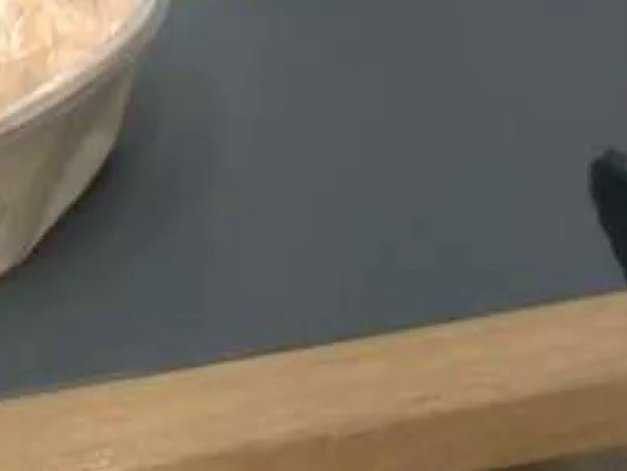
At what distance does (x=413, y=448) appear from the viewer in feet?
0.77

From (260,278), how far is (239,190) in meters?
0.06

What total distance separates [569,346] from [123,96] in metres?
0.20

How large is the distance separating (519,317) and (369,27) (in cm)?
25.3

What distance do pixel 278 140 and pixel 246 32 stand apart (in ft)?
0.48

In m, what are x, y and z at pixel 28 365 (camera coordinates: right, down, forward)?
(-0.102, 0.035, 0.267)

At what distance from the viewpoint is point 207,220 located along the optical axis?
328 millimetres

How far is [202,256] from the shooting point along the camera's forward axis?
0.31m

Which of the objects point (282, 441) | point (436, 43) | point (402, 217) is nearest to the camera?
point (282, 441)

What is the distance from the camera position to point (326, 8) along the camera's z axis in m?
0.53

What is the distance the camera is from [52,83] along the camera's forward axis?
273mm

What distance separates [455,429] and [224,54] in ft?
0.96

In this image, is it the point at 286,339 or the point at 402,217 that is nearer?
the point at 286,339

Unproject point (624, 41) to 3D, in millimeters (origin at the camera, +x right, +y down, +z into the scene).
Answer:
(163, -78, 425)

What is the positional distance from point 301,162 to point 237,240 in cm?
5.7

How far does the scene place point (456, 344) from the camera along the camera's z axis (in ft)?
0.84

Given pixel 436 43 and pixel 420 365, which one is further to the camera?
pixel 436 43

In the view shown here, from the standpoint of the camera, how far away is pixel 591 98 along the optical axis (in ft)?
1.24

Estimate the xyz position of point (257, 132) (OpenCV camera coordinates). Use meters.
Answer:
(-0.029, -0.039, 0.387)

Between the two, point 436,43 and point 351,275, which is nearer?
point 351,275

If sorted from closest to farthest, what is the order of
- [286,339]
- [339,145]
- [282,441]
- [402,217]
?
1. [282,441]
2. [286,339]
3. [402,217]
4. [339,145]

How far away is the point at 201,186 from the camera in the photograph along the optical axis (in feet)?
1.16

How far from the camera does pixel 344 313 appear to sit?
27.4 centimetres
